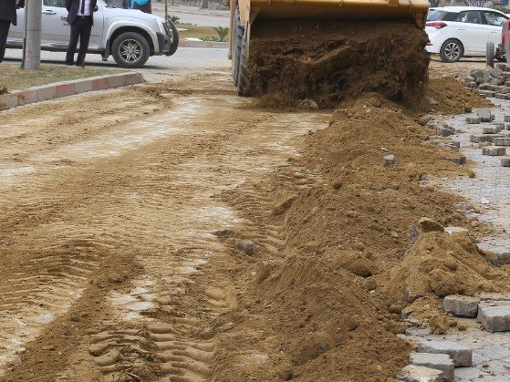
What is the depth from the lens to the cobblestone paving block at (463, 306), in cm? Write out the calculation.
Edges: (442, 304), (478, 308)
Actual size across the line of sight ≈ 20.3 cm
Apparent size = √((478 − 442)² + (308 − 304)²) = 36 px
Focal length ≈ 1020 px
Distance = focal length × actual size / apparent size = 1020 × 20.3 / 36 = 575.2 cm
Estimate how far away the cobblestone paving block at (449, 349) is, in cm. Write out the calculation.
Edges: (416, 342), (473, 362)
Actual size across the line of sight ≈ 29.2 cm
Apparent size = √((473 − 416)² + (362 − 342)²) = 60 px
Distance = focal length × actual size / apparent size = 1020 × 29.2 / 60 = 496.4 cm
